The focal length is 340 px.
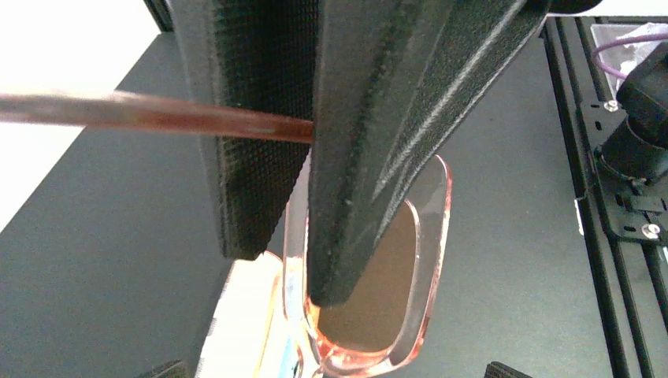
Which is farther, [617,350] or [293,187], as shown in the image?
[617,350]

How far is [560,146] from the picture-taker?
0.425 meters

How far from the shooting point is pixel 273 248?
0.388 metres

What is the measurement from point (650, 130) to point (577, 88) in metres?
0.180

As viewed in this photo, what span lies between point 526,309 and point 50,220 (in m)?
0.581

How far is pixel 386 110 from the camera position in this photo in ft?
0.153

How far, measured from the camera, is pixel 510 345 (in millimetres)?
311

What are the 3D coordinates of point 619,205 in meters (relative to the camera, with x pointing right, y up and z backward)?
(0.306, -0.016, -0.367)

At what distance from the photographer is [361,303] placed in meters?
0.090

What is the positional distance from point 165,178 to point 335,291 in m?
0.470

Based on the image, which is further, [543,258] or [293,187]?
[543,258]

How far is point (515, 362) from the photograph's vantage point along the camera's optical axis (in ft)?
0.993

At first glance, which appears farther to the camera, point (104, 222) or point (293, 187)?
point (104, 222)

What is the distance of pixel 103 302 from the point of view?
1.240 feet

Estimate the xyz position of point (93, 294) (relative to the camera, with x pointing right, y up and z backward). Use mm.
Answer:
(-276, -117, -384)

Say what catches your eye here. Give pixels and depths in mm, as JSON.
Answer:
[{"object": "brown lens", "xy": [386, 291], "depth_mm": 87}]

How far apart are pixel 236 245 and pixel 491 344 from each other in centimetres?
31.9

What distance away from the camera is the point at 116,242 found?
420mm
